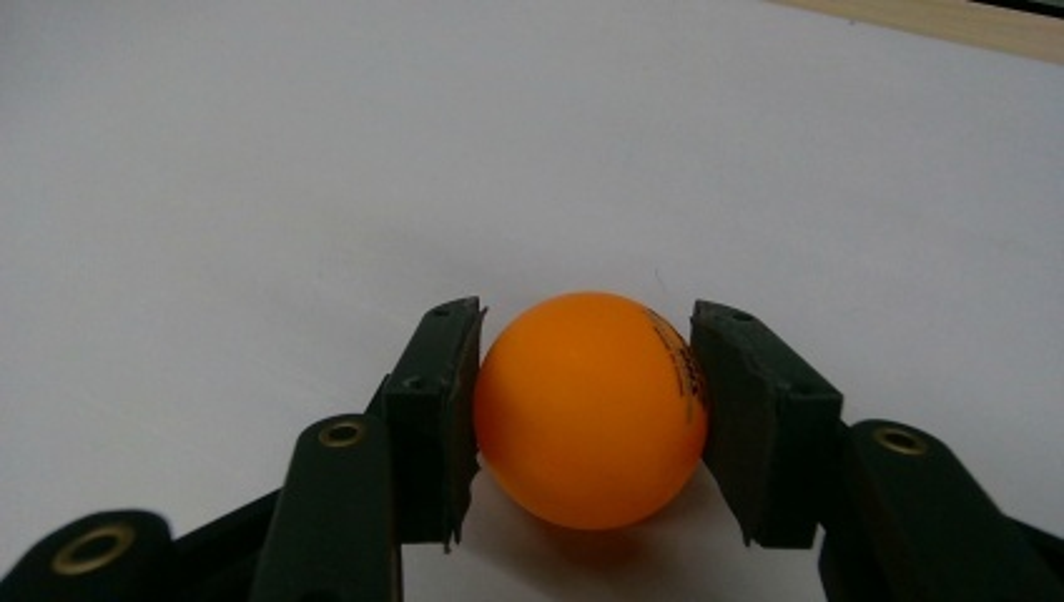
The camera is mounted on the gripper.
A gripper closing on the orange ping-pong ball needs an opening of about 32 mm.
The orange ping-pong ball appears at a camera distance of 71 mm.
